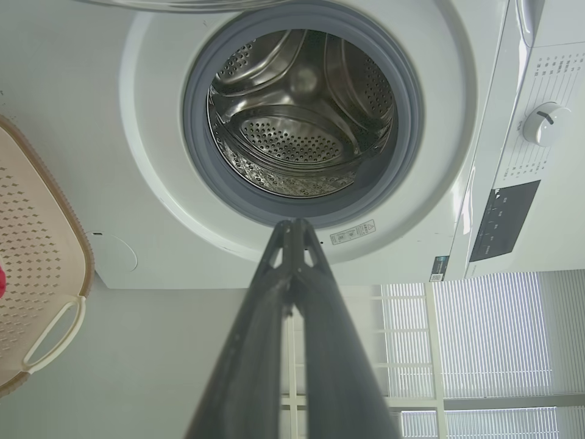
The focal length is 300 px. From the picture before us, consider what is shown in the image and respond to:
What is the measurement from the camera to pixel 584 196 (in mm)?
480

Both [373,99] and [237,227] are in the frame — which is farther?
[237,227]

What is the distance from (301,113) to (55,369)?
0.658 m

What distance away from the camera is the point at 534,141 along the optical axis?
0.399 meters

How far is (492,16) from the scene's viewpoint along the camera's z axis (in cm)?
32.6

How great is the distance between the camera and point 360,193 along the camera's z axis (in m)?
0.499

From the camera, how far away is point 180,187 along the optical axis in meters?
0.510

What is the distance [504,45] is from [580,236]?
0.425m

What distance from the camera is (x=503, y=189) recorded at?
1.514 feet

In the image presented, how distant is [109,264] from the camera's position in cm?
62.5

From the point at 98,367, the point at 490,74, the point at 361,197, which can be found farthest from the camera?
the point at 98,367

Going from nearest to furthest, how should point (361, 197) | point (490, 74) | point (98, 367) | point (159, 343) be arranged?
point (490, 74), point (361, 197), point (98, 367), point (159, 343)

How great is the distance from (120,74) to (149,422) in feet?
2.922

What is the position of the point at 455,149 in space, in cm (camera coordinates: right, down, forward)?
(23.9, -10.3, 42.7)

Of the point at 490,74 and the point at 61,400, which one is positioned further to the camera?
the point at 61,400

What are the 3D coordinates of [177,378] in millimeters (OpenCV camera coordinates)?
(-369, 513, 967)

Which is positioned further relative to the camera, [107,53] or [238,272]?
[238,272]

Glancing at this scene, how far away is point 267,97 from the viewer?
0.447 m

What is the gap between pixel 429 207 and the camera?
48.2cm

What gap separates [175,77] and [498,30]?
0.417 meters

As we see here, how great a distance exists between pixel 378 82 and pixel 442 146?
13.4 centimetres

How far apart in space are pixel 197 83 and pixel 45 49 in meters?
0.202

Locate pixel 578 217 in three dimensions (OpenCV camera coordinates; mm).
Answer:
(516, -3, 510)
